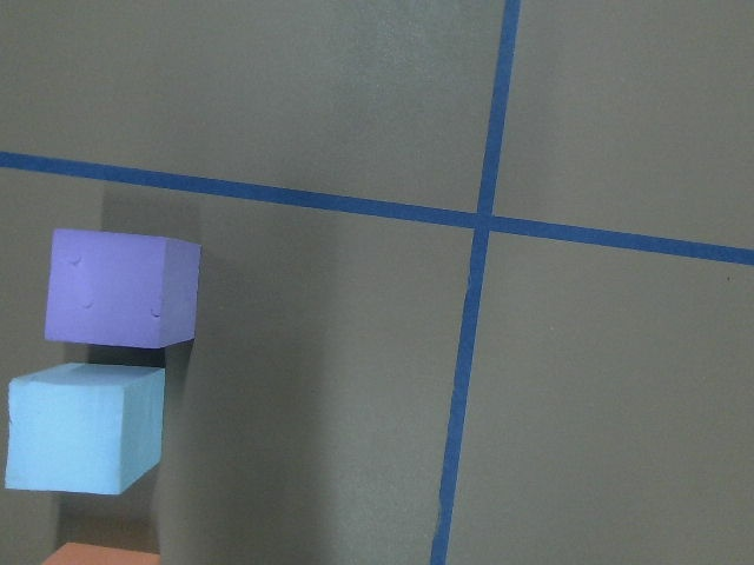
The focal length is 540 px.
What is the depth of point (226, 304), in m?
0.355
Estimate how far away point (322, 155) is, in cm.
35.7
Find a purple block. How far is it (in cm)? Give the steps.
Location: (121, 287)
Edges: (50, 283), (195, 296)
Apparent size = √((195 − 50)² + (296 − 283)²) = 146 px
Physical size ≈ 8.0 cm
Depth = focal length × physical size / apparent size = 540 × 8.0 / 146 = 29.6 cm
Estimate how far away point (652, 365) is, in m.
0.360
